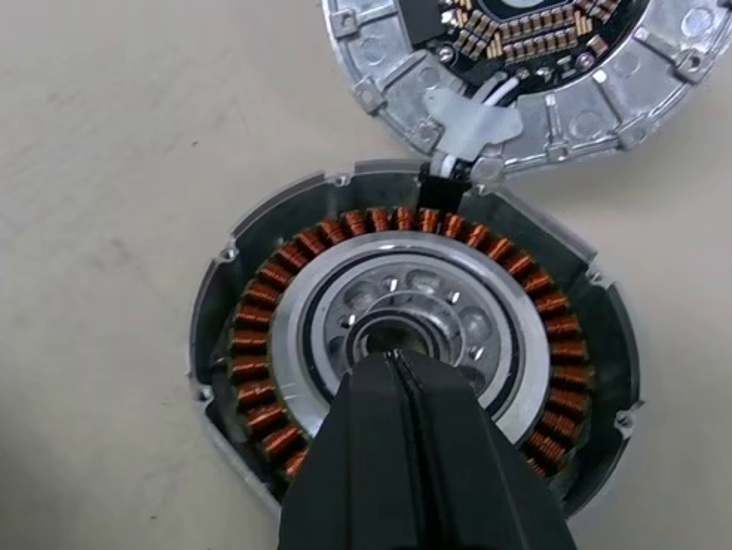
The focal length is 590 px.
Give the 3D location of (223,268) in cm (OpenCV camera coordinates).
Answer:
(-3.2, -0.1, 12.9)

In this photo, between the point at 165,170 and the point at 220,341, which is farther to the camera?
the point at 165,170

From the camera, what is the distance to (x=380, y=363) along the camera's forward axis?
87 millimetres

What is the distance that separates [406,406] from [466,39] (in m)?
0.104

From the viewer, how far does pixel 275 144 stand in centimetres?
18.6

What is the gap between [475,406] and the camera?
7.5 cm

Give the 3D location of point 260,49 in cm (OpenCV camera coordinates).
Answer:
(-3.7, -8.0, 21.0)

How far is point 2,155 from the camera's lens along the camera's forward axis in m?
0.175

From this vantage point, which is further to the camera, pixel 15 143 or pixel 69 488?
pixel 15 143

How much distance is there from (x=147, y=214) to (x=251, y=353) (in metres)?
0.068

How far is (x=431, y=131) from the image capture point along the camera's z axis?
5.84 inches

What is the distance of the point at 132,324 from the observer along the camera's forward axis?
0.150m

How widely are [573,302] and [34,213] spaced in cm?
14.9

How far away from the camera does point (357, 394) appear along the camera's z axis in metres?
0.076

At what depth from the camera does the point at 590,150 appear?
147mm

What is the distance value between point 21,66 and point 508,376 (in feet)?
0.622

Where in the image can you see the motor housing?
[414,342]
